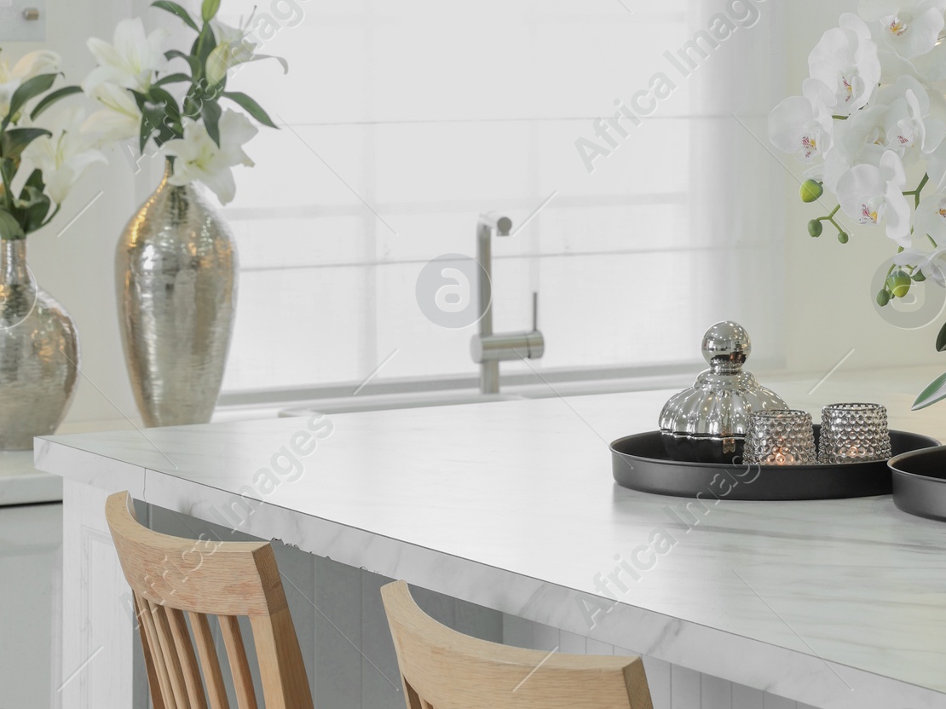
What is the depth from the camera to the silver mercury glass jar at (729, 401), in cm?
213.9
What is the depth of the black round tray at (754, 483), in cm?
200.8
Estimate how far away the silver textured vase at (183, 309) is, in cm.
308.0
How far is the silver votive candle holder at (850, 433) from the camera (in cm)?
207.6
